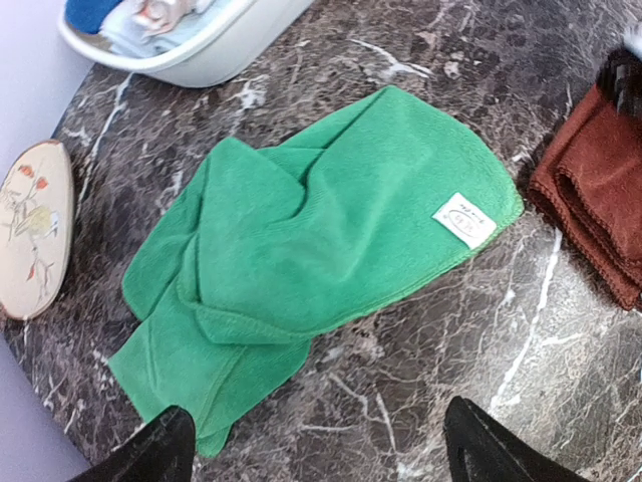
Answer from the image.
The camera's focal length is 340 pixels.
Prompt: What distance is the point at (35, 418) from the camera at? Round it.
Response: 27 cm

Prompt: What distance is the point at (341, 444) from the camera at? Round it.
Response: 21 cm

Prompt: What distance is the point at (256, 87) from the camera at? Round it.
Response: 26 cm

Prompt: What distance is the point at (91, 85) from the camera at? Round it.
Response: 32 cm

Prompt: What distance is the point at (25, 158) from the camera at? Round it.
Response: 30 cm

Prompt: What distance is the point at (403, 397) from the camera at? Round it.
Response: 20 cm

